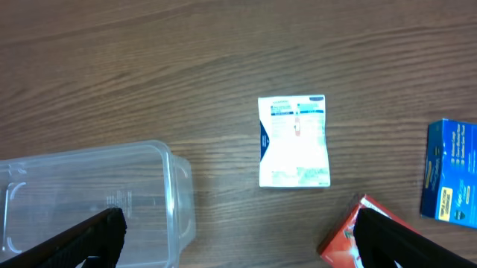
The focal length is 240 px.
**fingertips—the container located at <62, 186> distance?
A) 0.375 m B) 0.190 m C) 0.267 m D) 0.528 m**
A

**What's the depth of the blue box located at <449, 203> in this frame?
A) 0.126 m B) 0.256 m**
B

**quick check: the blue box located at <449, 203> left or right of the tool tip
A) left B) right**
B

